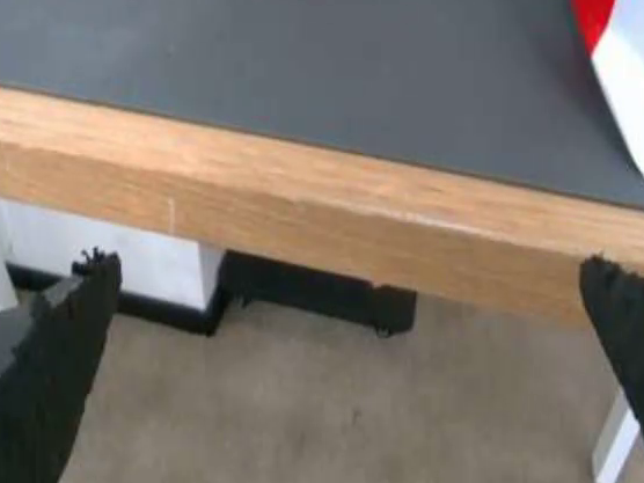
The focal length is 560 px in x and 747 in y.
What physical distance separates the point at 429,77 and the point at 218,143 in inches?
3.78

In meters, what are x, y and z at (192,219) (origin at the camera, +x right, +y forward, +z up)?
(-0.048, 0.210, 0.006)

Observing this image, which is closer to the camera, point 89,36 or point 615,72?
point 615,72

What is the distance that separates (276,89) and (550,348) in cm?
118.3

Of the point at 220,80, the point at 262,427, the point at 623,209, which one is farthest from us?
the point at 262,427

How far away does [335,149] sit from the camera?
0.21 meters

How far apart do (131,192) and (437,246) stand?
0.369 ft

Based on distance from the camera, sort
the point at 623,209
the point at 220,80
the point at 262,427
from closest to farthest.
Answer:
1. the point at 623,209
2. the point at 220,80
3. the point at 262,427

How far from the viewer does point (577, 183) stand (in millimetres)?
200

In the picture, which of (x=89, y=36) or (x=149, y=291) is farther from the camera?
(x=149, y=291)

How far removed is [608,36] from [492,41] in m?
0.07

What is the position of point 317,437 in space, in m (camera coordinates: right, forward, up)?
(-0.008, 1.111, -0.293)

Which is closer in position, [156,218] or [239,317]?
[156,218]

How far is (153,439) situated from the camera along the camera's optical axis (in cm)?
109.1

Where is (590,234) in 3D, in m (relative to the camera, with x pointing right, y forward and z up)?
(0.086, 0.184, 0.001)

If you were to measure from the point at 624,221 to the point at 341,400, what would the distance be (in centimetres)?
101.7

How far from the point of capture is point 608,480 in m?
1.06

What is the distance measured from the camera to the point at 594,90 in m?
0.24

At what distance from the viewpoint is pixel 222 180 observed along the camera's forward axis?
20.1cm

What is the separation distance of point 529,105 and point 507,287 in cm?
7.6

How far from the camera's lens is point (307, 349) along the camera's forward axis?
124.8 centimetres

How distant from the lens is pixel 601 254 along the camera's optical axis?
6.99 inches

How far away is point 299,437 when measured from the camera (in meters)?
1.11
